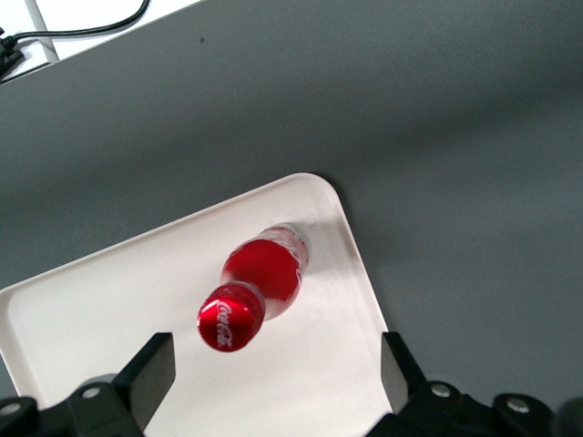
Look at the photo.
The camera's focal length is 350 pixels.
> I'd like to know how much farther the tray seen at column 109, row 309 is than the bottle seen at column 262, row 272 from where the camera is.
About 141mm.
> What's the camera depth reading for the spot at column 206, row 151?
About 329mm.
> Not the pixel distance, the real one: how far is the tray seen at column 109, row 309 from the bottle seen at column 262, row 272?
About 225mm.
> need distance the spot at column 212, row 51 to the spot at column 168, row 113
About 71mm.
> How far away does the spot at column 212, row 51 sit from the point where this was shot?
About 321mm.
